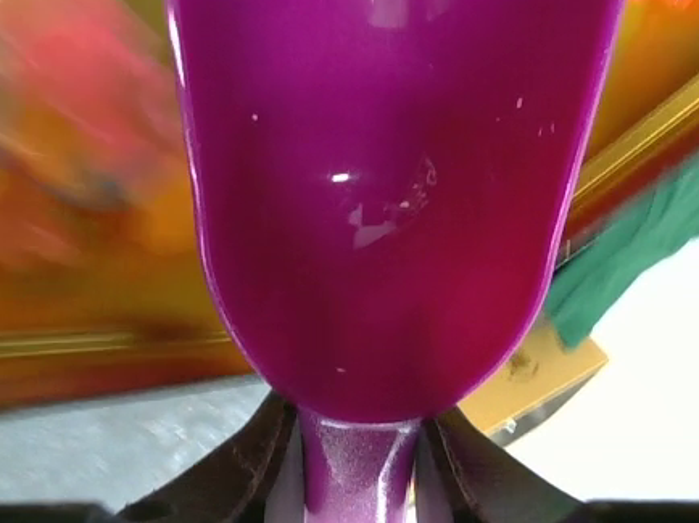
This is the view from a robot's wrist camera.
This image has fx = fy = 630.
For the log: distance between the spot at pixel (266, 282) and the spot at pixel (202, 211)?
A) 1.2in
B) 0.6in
B) 0.6in
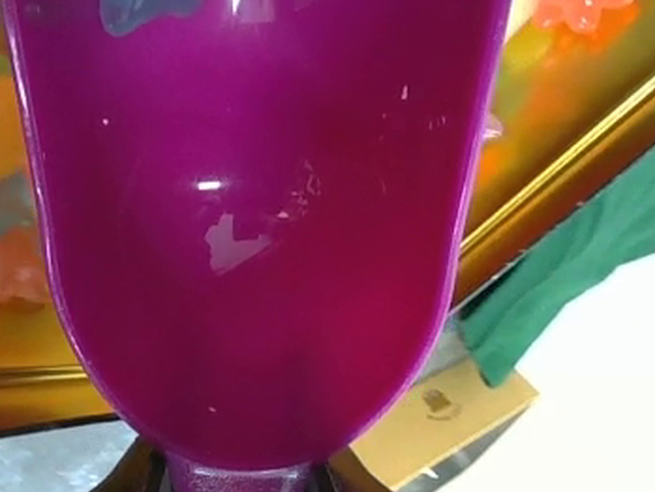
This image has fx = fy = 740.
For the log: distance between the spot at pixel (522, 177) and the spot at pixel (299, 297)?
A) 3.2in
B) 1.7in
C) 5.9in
C) 5.9in
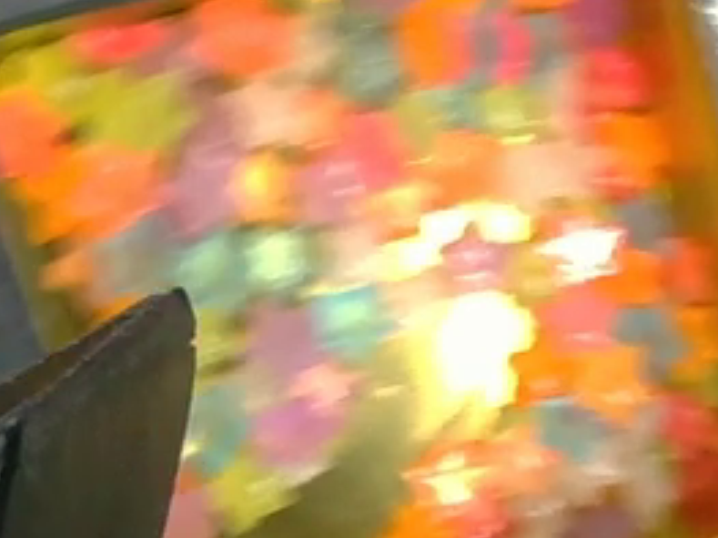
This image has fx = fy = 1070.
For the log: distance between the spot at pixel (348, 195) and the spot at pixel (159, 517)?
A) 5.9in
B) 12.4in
A) 5.9in
